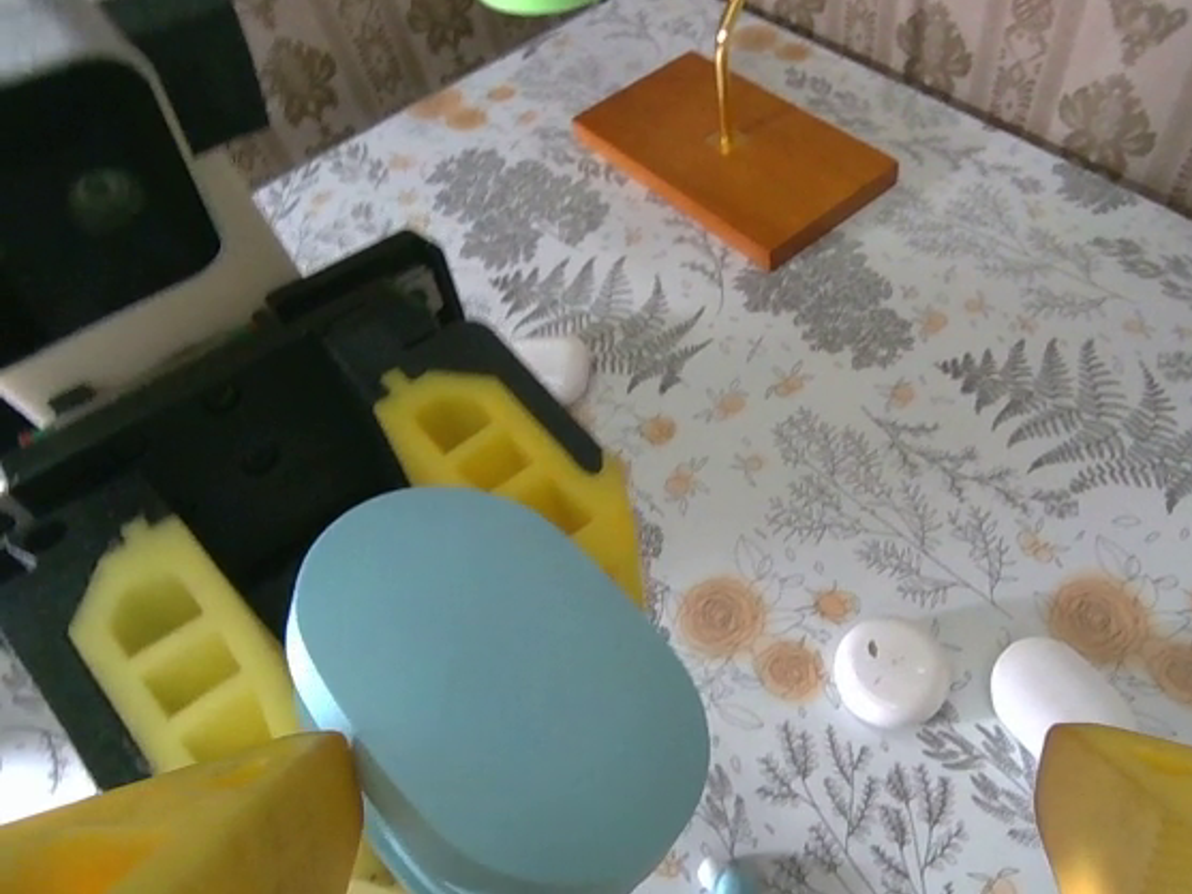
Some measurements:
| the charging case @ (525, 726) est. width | 0.040 m |
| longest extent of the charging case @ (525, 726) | 0.060 m |
